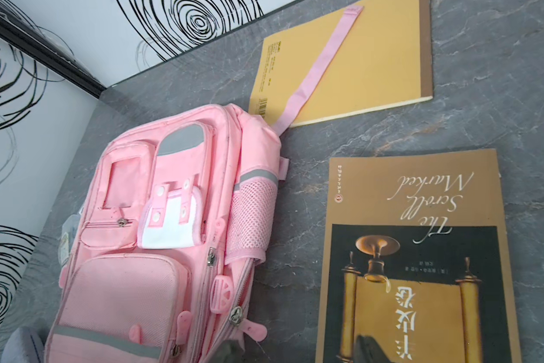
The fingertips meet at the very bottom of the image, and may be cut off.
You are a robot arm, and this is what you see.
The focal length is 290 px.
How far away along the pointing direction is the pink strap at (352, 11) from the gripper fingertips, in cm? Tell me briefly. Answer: Roughly 40.0 cm.
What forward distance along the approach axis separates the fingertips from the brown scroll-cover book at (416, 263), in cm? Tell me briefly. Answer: Close to 12.7 cm.
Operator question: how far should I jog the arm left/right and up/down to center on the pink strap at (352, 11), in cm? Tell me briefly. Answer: Roughly 8.6 cm right and 10.6 cm up.
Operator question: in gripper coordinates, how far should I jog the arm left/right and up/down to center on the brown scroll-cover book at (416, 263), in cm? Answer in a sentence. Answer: Shift 10.3 cm right and 7.7 cm down.
